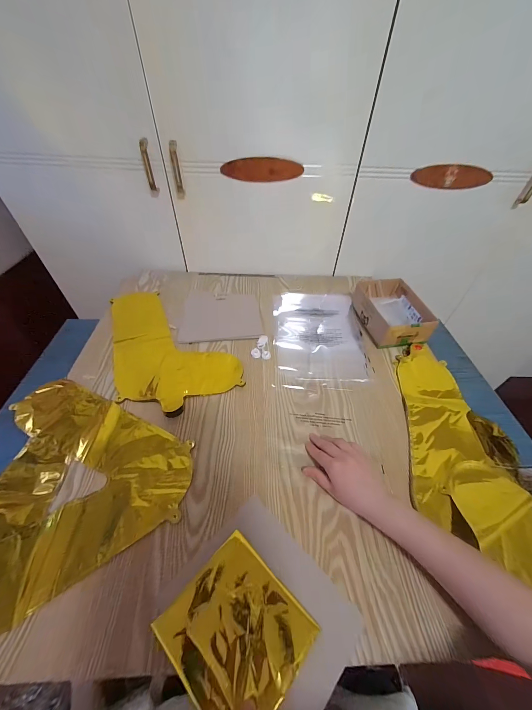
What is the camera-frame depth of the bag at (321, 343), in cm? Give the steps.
Opposite edges: (274, 342), (363, 342)
Actual span parallel to the image plane ≈ 21.2 cm
Span in pixels = 363 - 274 = 89 px
Focal length ≈ 260 px
Distance from the camera = focal length × actual span / span in pixels = 260 × 21.2 / 89 = 61.9 cm
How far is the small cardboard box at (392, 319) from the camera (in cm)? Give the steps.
Opposite edges: (357, 316), (436, 317)
Actual span parallel to the image plane ≈ 19.5 cm
Span in pixels = √((436 - 357)² + (317 - 316)²) = 79 px
Distance from the camera = focal length × actual span / span in pixels = 260 × 19.5 / 79 = 64.2 cm
